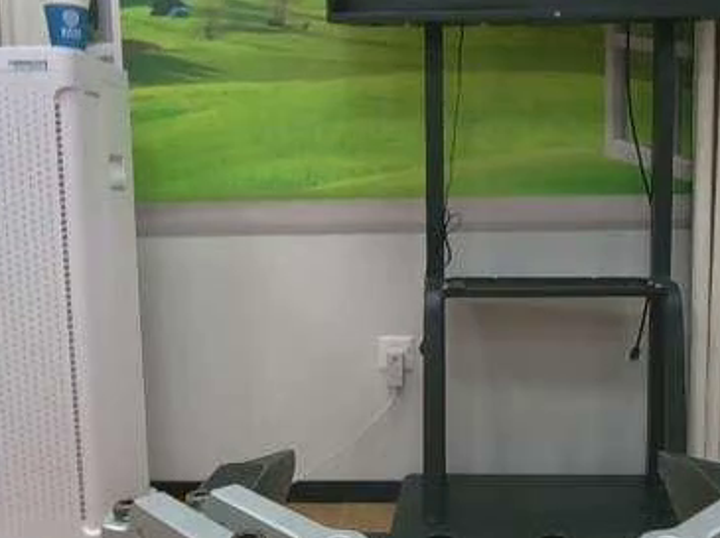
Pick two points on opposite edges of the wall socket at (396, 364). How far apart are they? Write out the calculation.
Real span ≈ 13.7 cm
Opposite edges: (396, 336), (396, 391)
Span in pixels = 391 − 336 = 55 px
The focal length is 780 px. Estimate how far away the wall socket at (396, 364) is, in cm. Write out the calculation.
Distance = focal length × real span ÷ span in pixels = 780 × 13.7 ÷ 55 = 194.3 cm
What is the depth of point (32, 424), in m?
1.459
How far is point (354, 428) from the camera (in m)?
1.966
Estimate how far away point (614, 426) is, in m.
1.962
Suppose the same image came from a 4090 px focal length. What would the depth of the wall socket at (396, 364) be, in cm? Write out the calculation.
Distance = focal length × real span ÷ span in pixels = 4090 × 13.7 ÷ 55 = 1018.8 cm
